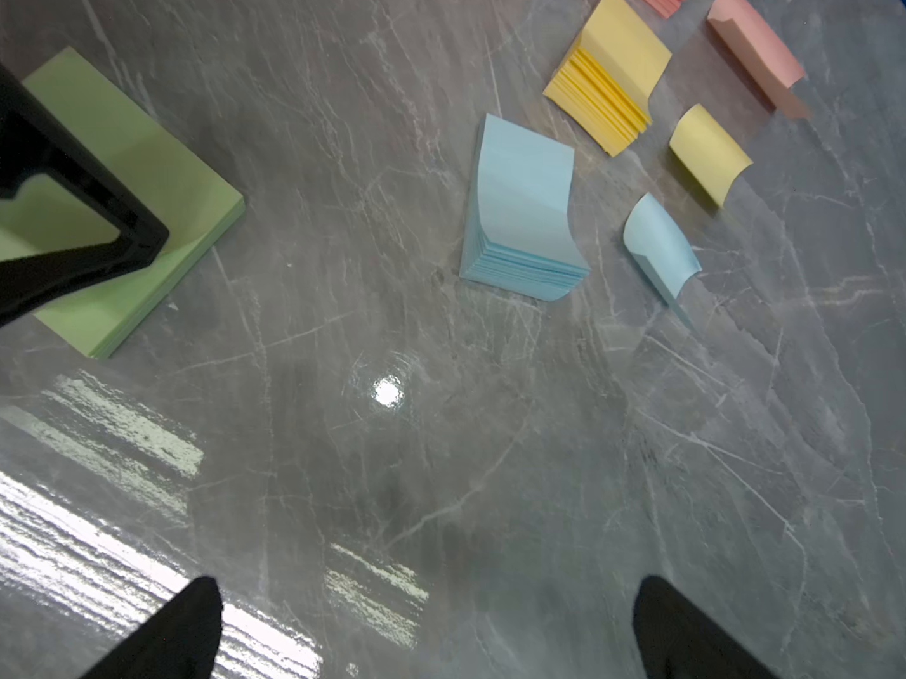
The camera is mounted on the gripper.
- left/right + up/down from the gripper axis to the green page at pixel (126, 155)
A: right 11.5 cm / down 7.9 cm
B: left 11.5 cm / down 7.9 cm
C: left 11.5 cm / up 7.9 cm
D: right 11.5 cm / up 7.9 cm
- C
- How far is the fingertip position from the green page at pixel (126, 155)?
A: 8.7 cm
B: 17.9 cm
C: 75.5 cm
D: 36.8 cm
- B
